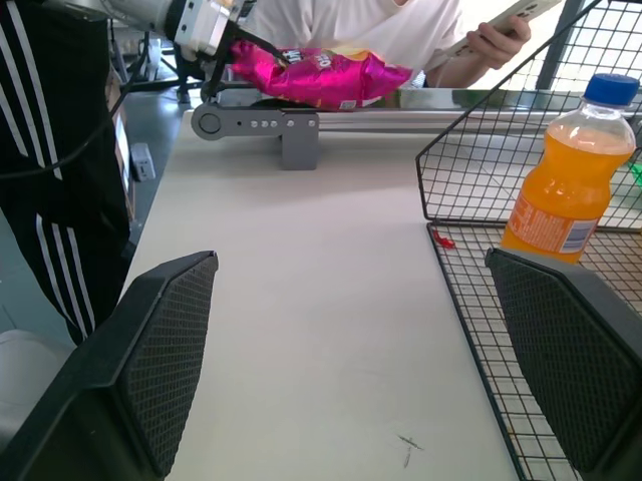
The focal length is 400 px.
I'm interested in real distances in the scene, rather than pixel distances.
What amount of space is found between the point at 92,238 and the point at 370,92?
2.388 ft

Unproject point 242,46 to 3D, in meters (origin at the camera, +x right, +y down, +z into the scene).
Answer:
(-0.079, -0.205, 0.415)

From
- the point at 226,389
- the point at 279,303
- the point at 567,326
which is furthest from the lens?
the point at 279,303

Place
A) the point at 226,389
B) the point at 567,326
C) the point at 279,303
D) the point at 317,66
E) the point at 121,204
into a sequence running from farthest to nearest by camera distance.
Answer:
the point at 121,204 → the point at 317,66 → the point at 279,303 → the point at 226,389 → the point at 567,326

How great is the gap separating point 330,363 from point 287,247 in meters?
0.131

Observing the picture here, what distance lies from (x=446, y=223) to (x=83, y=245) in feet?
2.594

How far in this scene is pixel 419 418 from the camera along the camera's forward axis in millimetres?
236

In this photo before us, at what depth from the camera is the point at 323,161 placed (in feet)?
1.669

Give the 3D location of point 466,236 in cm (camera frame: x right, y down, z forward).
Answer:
(14.7, -0.3, 38.8)

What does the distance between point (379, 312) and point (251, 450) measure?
0.446ft

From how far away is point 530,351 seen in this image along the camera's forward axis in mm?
81

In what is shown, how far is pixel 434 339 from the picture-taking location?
11.22 inches

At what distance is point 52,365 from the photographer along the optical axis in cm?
34.1

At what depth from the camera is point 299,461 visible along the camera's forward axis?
0.697ft

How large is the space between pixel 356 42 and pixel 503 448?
783 millimetres

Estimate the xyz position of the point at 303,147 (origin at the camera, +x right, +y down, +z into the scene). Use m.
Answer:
(-0.016, -0.110, 0.471)

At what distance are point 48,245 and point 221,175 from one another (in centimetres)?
58.0

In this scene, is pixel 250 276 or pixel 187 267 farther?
pixel 250 276

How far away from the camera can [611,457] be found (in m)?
0.061

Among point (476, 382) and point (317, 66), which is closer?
point (476, 382)

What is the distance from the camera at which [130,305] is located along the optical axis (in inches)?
2.70

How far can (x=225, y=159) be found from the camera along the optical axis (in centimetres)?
50.2
